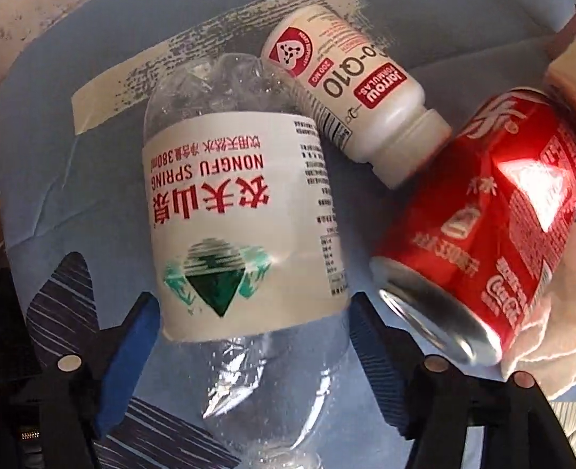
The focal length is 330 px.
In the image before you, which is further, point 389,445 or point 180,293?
point 389,445

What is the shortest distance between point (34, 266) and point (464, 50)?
0.864 ft

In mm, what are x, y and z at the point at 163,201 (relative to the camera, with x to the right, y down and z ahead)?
(-36, -9, 90)

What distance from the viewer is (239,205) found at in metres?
0.086

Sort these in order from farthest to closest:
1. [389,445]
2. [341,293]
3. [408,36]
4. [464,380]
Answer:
1. [408,36]
2. [389,445]
3. [341,293]
4. [464,380]

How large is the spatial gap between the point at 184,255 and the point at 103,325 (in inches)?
3.21

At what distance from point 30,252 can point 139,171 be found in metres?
0.081

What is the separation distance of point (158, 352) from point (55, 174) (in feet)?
0.362

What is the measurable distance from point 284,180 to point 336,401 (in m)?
0.094

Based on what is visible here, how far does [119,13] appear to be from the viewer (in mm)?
156

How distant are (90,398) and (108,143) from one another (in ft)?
0.416

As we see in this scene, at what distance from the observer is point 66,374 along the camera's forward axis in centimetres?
6.3

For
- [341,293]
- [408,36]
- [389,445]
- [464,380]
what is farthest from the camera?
[408,36]

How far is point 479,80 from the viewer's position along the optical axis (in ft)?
0.455

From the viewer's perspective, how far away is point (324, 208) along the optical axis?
0.320 feet

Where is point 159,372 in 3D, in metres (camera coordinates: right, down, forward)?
(-0.056, 0.063, 0.130)

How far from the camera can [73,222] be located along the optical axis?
139 mm

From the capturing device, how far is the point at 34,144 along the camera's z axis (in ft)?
0.482

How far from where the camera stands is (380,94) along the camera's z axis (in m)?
0.103

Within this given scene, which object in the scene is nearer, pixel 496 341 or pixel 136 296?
pixel 496 341

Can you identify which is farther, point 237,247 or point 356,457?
point 356,457

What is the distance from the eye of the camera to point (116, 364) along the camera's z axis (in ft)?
0.239

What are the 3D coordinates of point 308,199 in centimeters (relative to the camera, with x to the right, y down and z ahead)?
(0.6, -1.0, 9.4)
